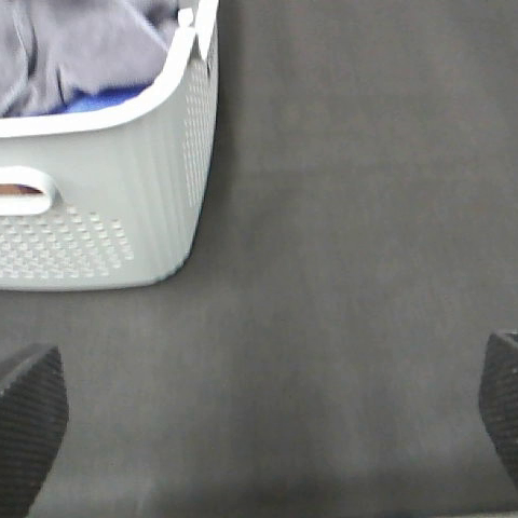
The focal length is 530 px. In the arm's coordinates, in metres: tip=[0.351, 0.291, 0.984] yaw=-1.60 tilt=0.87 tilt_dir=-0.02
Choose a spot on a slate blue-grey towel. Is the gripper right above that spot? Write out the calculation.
Slate blue-grey towel: at (68, 49)
Going straight down, the gripper lands at: (264, 477)
Offset right in the picture ≈ -0.152 m
Offset up in the picture ≈ 0.291 m
Picture right, in the arm's axes = (cos(yaw), sin(yaw)) = (cos(-1.60), sin(-1.60)) = (-0.029, -1.000)
Picture up, in the arm's axes = (-sin(yaw), cos(yaw)) = (1.000, -0.029)
Move = offset right × picture right + offset up × picture up = -0.152 × (-0.029, -1.000) + 0.291 × (1.000, -0.029) = (0.295, 0.144) m
Target = tip + move = (0.351, 0.291) + (0.295, 0.144) = (0.646, 0.435) m
Length of the move = √(0.295² + 0.144²) = 0.328 m
Lined up (within 0.02 m)? 0.328 ≥ 0.02, so no
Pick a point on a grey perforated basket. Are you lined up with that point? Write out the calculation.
Grey perforated basket: at (90, 216)
Going straight down, the gripper lands at: (264, 477)
Offset right in the picture ≈ -0.103 m
Offset up in the picture ≈ 0.129 m
Picture right, in the arm's axes = (cos(yaw), sin(yaw)) = (cos(-1.60), sin(-1.60)) = (-0.029, -1.000)
Picture up, in the arm's axes = (-sin(yaw), cos(yaw)) = (1.000, -0.029)
Move = offset right × picture right + offset up × picture up = -0.103 × (-0.029, -1.000) + 0.129 × (1.000, -0.029) = (0.132, 0.099) m
Target = tip + move = (0.351, 0.291) + (0.132, 0.099) = (0.483, 0.390) m
Length of the move = √(0.132² + 0.099²) = 0.165 m
Lined up (within 0.02 m)? 0.165 ≥ 0.02, so no
